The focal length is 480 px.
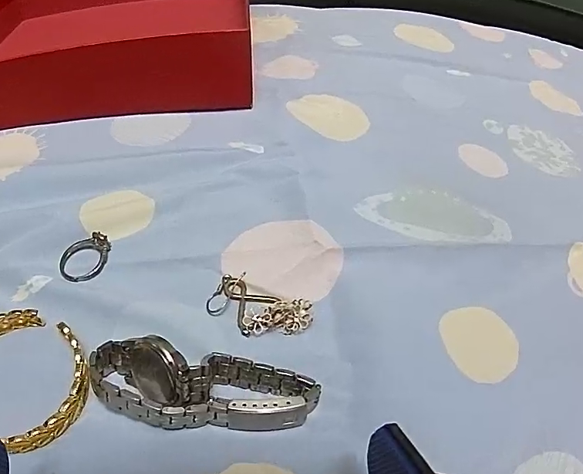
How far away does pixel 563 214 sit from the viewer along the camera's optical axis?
0.734 feet

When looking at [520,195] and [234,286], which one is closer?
[234,286]

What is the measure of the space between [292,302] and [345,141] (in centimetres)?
10.9

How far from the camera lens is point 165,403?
136mm

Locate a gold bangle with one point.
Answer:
[18,382]

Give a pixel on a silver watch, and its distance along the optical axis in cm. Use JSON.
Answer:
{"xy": [199, 386], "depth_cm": 13.7}

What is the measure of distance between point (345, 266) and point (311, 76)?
16.2cm

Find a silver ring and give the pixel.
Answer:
(85,259)

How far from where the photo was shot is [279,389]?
149 millimetres

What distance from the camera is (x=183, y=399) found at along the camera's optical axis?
0.13 metres

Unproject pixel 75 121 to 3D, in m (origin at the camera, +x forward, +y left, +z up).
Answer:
(0.261, 0.127, 0.073)

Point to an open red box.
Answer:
(99,35)

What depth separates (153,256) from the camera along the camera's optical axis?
0.19 metres

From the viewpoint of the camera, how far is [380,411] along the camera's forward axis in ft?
0.48

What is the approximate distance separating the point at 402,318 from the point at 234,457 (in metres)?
0.08

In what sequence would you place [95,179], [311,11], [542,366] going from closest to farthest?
1. [542,366]
2. [95,179]
3. [311,11]

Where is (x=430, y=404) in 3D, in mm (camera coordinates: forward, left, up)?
(149, -49, -54)

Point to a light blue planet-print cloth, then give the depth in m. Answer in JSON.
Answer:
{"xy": [453, 259], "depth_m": 0.195}

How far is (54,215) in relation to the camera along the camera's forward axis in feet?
0.66

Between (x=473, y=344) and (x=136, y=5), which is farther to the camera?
(x=136, y=5)

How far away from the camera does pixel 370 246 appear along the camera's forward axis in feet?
0.65

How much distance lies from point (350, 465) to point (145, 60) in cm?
21.9
